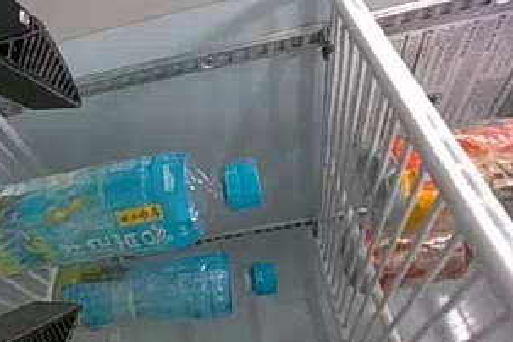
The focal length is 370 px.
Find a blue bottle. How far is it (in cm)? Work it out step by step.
Position in the image: (121, 209)
Edges: (98, 166), (113, 256)
Span in the image = sqrt((113 - 98)^2 + (256 - 166)^2) = 91 px
Real span ≈ 6.0 cm
Distance from the camera = focal length * real span / span in the image = 370 * 6.0 / 91 = 24.4 cm
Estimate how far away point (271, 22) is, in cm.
27.6
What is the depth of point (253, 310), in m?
0.49
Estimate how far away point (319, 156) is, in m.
0.40
